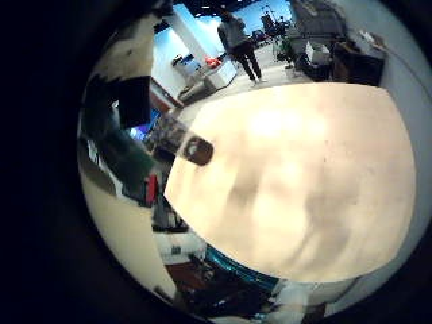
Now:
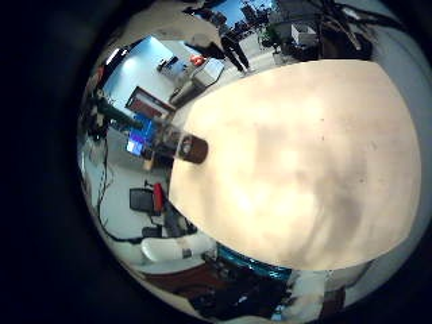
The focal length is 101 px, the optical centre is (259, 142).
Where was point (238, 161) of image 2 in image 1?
[240, 169]
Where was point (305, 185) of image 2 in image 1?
[300, 201]
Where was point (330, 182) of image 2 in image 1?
[324, 201]
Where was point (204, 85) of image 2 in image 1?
[215, 88]
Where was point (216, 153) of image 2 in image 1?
[220, 158]
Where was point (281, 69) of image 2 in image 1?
[291, 87]
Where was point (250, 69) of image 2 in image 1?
[261, 79]
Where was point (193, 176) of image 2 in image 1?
[194, 176]
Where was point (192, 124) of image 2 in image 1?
[199, 126]
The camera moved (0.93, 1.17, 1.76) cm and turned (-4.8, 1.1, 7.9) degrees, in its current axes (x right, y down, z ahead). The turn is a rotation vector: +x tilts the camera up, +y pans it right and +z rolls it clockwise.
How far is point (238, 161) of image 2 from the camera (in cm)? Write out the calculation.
Same point in image 1: (240, 169)
Lens distortion: small
With the camera's turn undone = (240, 169) rotated by (4.8, -1.1, -7.9) degrees = (242, 163)
Shift in x = 242 - 238 = 4 px, too small to triangulate
Estimated depth: about 32.9 cm
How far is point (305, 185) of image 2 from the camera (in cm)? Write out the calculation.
Same point in image 1: (300, 201)
Lens distortion: too large to triangulate
Estimated depth: about 22.3 cm
